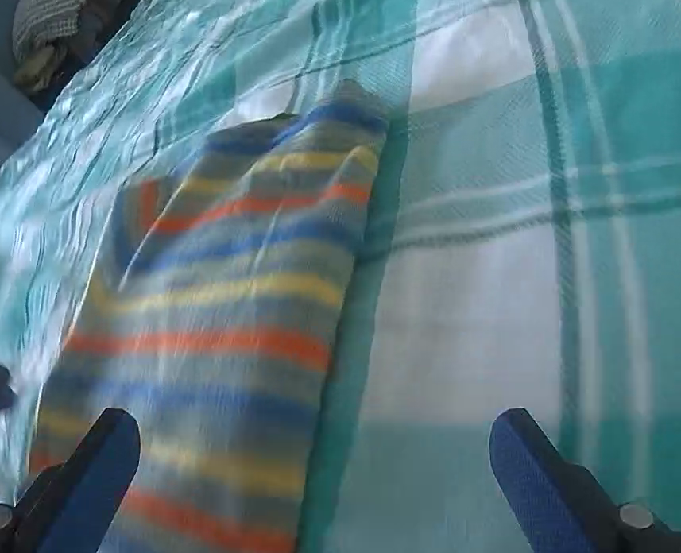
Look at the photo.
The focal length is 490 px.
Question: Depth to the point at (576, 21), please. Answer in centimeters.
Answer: Approximately 20.4 centimeters.

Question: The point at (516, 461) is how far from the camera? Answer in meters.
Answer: It's about 0.094 meters away.

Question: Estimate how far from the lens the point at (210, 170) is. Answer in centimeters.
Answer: 29.0 centimeters or so.

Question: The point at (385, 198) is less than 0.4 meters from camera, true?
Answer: Yes.

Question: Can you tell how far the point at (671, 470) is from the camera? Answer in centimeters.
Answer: Around 9.9 centimeters.

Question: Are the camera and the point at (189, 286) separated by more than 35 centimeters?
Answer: No.

